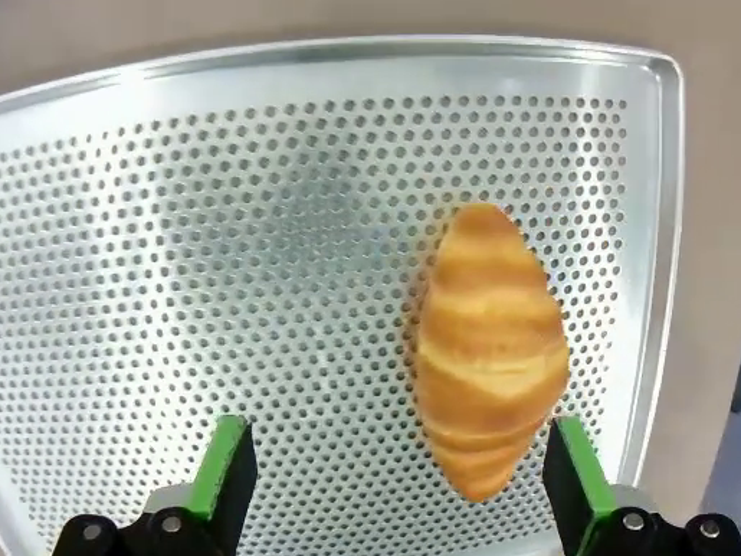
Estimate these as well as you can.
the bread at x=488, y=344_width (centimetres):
6.7
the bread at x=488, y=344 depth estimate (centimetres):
20.3
